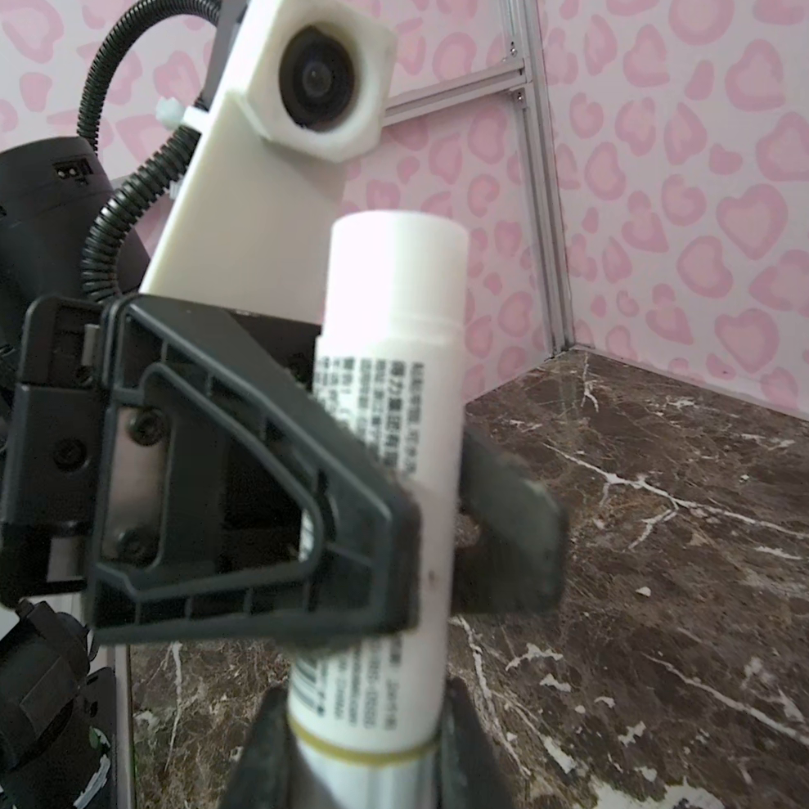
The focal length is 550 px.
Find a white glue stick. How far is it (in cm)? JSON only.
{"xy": [364, 702], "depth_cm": 7.6}
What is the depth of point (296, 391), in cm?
8.8
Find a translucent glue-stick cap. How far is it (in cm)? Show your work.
Location: (397, 252)
Endpoints: (329, 272), (466, 273)
Span in pixels = sqrt((466 - 329)^2 + (273 - 272)^2) = 137 px
Physical span ≈ 2.2 cm
Depth = focal length * physical span / span in pixels = 550 * 2.2 / 137 = 8.8 cm
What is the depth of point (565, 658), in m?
0.417
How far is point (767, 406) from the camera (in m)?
0.616
